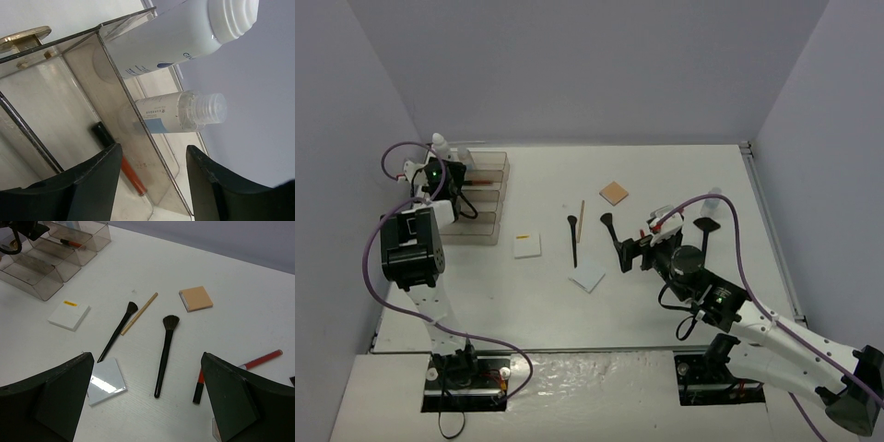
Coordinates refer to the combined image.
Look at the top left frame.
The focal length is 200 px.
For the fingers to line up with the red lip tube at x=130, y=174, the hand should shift 1.2 in left.
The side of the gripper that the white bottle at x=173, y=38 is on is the right.
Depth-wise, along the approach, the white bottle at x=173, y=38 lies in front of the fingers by 2.6 in.
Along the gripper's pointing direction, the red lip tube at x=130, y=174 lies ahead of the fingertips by 0.8 in.
